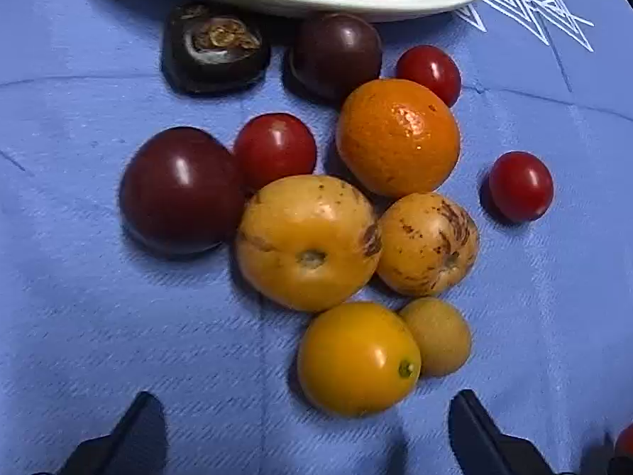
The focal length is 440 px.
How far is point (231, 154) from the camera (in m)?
0.135
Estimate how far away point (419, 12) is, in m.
0.163
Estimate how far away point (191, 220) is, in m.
0.127
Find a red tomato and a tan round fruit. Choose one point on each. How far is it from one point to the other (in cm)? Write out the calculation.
Red tomato: at (426, 64), depth ~ 16.8 cm
Tan round fruit: at (442, 334), depth ~ 14.1 cm
Offset in the image plane ~ 11.2 cm
Depth offset = 16.8 - 14.1 = 2.7 cm
Straight-line distance = sqrt(offset in the image plane**2 + depth offset**2) = sqrt(11.2**2 + 2.7**2) = 11.5 cm
